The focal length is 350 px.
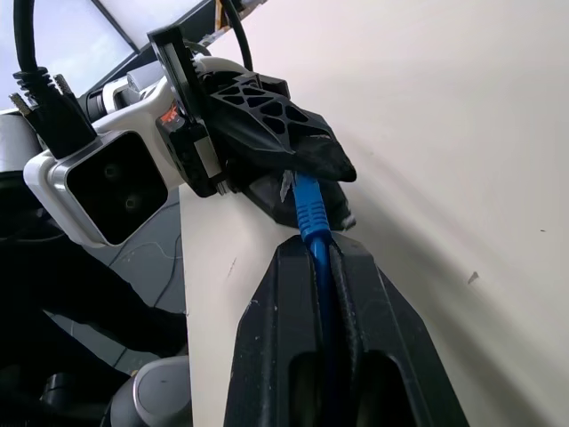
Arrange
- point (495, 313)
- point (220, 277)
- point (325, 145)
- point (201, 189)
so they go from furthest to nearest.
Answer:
1. point (220, 277)
2. point (201, 189)
3. point (495, 313)
4. point (325, 145)

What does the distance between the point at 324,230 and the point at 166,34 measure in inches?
3.94

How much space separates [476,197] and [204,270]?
176 millimetres

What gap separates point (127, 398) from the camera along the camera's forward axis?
0.357 metres

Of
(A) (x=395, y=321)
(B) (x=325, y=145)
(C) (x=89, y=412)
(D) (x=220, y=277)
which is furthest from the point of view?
(C) (x=89, y=412)

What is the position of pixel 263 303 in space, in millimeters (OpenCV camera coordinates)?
(-3, 18, 68)

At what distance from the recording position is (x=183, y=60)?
13.8 cm

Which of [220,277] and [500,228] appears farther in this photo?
[220,277]

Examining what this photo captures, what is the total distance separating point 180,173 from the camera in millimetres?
183

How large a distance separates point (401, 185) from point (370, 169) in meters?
0.027

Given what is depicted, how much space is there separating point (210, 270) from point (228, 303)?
0.120 feet

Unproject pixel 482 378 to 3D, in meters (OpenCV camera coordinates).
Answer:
(0.076, 0.062, 0.130)

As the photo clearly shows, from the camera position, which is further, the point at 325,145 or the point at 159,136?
the point at 159,136

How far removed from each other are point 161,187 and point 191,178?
0.061 feet

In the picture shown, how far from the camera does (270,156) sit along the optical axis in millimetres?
114

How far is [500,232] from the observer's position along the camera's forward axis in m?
0.159

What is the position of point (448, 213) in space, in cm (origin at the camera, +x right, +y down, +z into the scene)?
(8.6, 0.0, 17.8)

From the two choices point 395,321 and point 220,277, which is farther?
point 220,277

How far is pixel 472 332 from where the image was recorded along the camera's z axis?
0.140m

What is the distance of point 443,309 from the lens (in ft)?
0.498

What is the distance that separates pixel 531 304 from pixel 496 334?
1.8cm

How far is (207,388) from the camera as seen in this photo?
0.188m

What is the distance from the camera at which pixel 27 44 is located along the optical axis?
0.131 metres
